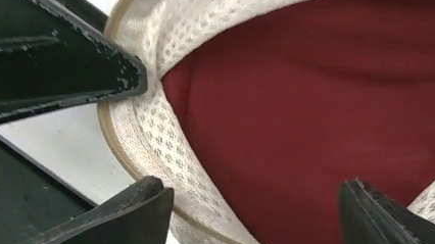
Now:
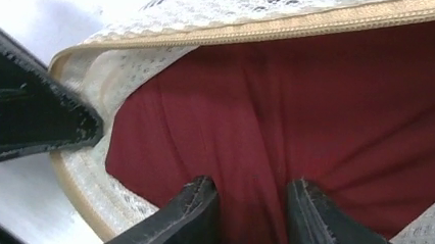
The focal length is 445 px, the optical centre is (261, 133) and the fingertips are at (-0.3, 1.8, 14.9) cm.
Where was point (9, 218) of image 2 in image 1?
[67, 173]
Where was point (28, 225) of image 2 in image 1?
[84, 179]
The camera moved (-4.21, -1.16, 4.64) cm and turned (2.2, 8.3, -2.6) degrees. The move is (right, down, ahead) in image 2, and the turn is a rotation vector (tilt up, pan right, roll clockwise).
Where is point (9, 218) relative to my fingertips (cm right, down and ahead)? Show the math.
Same point in image 1: (67, 173)
Lens distortion: small
Without the rotation = (67, 173) rotated by (-2.2, -8.3, 2.6) degrees = (-19, 183)
Disparity in y = 183 − 218 = -35 px
Pixels from centre = 183 − 133 = 50 px
Depth = (focal length × move down − pixels from centre × move ahead) / disparity = (445 × (-1.16) − 50 × 4.64) / (-35) = (-516.2 − 232) / (-35) = -748.2 / (-35) = 21.4 cm
Right of the camera = (x − centre x) × depth / focal length = (9 − 261) × 21.4 / 445 = -12.1 cm
Down from the camera = (y − centre y) × depth / focal length = (218 − 133) × 21.4 / 445 = 4.1 cm
From the fingertips = (right, down, depth) − fingertips = (-12.1, 4.1, 21.4) − (-0.3, 1.8, 14.9) = (-11.8, 2.3, 6.5) cm
If I closed now, would that point be between the fingertips? no
